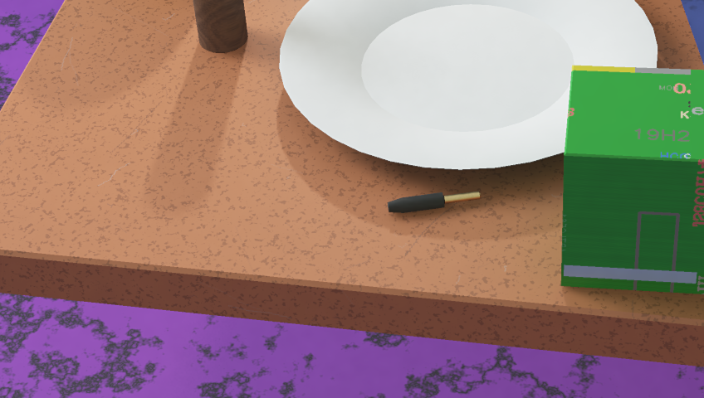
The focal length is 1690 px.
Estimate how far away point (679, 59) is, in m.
0.88
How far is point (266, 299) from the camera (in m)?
0.79
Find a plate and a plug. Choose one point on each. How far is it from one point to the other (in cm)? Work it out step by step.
Plate: pixel (453, 73), depth ≈ 87.8 cm
Plug: pixel (428, 201), depth ≈ 80.0 cm
Difference across the image ≈ 6.9 cm
Depth difference = 87.8 - 80.0 = 7.8 cm
Total distance = √(difference across the image² + depth difference²) = √(6.9² + 7.8²) = 10.4 cm
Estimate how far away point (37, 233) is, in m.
0.81
